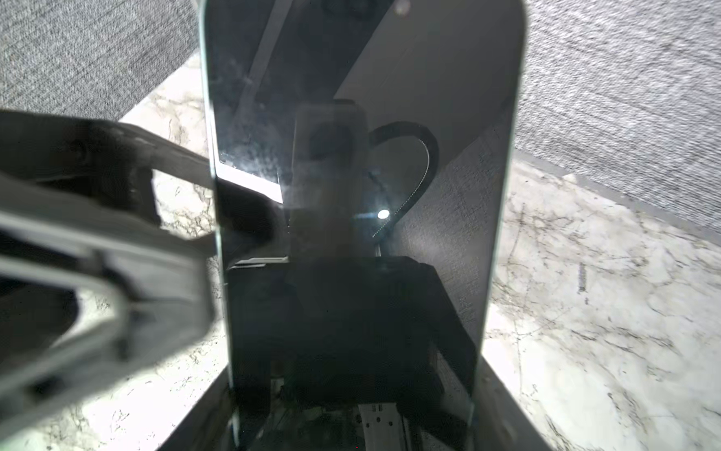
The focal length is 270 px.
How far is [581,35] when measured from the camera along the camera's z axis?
377 mm

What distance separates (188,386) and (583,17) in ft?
2.165

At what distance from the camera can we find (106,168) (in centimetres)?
10.2

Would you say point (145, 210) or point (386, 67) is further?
point (145, 210)

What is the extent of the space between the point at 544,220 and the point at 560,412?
24.2 centimetres

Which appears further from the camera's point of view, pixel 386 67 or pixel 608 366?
pixel 608 366

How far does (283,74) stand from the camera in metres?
0.060

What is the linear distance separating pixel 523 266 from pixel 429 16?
432 millimetres

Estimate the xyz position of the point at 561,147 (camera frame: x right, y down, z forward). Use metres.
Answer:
(0.339, -0.125, 0.491)

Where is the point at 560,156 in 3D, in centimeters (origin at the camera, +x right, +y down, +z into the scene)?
(34.5, -11.3, 50.3)

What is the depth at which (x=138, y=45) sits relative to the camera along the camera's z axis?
0.520 m

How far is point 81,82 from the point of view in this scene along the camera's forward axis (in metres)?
0.461

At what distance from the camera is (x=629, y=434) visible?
0.347 m

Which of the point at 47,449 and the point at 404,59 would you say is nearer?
the point at 404,59

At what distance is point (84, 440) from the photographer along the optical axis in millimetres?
299

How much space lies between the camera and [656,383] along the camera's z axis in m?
0.371

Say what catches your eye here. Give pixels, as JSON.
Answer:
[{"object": "phone", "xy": [360, 195]}]

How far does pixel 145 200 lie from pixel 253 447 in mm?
99
